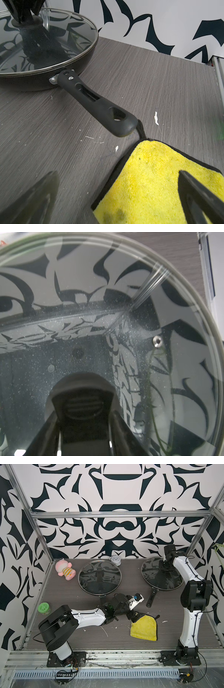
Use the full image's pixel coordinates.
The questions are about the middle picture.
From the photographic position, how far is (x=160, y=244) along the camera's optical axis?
0.817ft

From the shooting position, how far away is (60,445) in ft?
0.23

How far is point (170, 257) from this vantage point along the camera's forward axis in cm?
25.5

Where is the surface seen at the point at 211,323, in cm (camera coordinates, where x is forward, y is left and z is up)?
(13.6, -8.9, 1.8)

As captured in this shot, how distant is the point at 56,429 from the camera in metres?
0.07

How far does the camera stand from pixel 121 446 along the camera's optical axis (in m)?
0.06

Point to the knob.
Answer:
[82, 404]

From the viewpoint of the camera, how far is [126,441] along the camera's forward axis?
62mm

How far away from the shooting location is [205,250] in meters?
0.29

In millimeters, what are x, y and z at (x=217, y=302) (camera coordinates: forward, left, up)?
(317, -218, 82)

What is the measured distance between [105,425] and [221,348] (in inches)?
5.01

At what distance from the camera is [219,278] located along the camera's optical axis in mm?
305

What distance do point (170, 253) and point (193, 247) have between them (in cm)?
5.0
